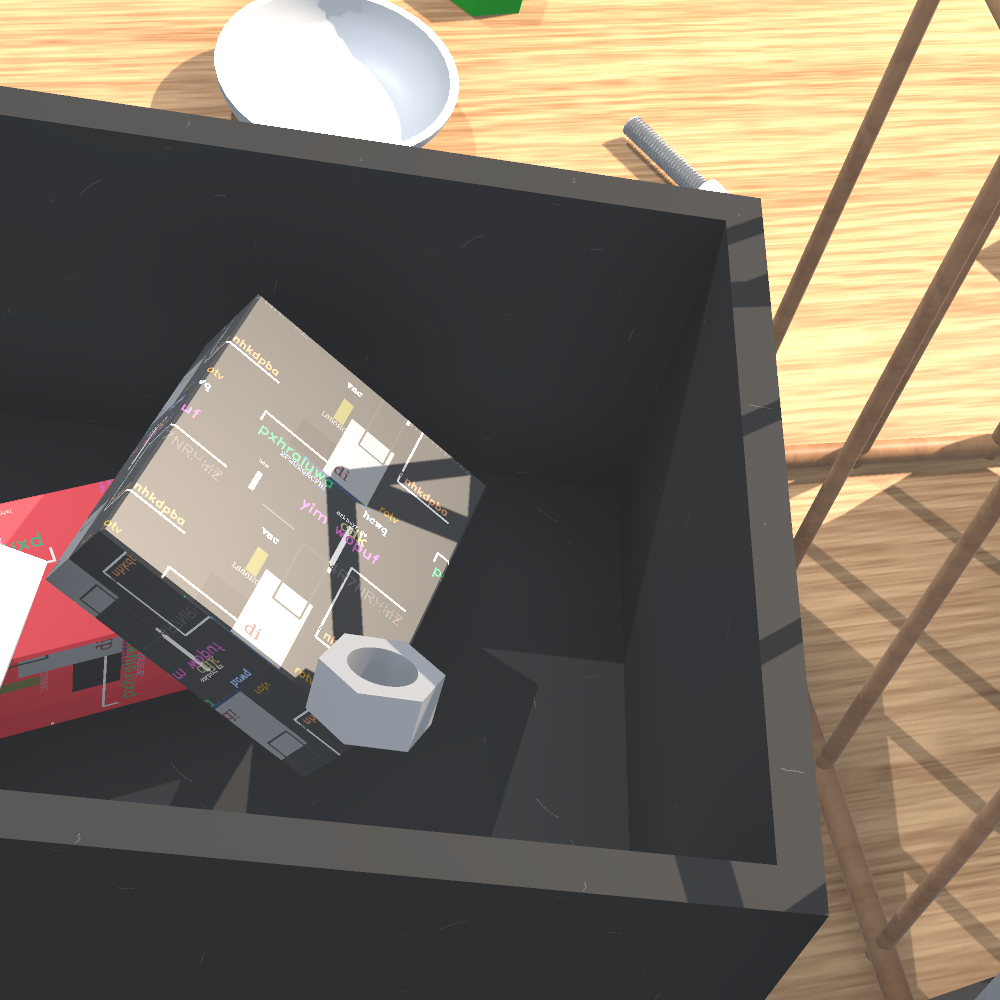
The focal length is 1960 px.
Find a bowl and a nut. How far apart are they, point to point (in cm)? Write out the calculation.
Bowl: at (337, 70), depth ~ 67.8 cm
Nut: at (375, 692), depth ~ 43.1 cm
Difference across the image ~ 19.3 cm
Depth difference = 67.8 - 43.1 = 24.7 cm
Distance = sqrt(difference across the image**2 + depth difference**2) = sqrt(19.3**2 + 24.7**2) = 31.3 cm
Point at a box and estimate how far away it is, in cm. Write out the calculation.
Location: (269, 530)
Edge pixels: (146, 432), (413, 637)
Size in the image = sqrt((413 - 146)**2 + (637 - 432)**2) = 337 px
True size ~ 8.2 cm
Distance from the camera = focal length * true size / size in the image = 1960 * 8.2 / 337 = 47.7 cm
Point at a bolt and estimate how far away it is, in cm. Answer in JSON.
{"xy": [667, 157], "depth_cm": 67.6}
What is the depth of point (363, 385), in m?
0.507
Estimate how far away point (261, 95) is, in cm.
66.2
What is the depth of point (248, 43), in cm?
66.5
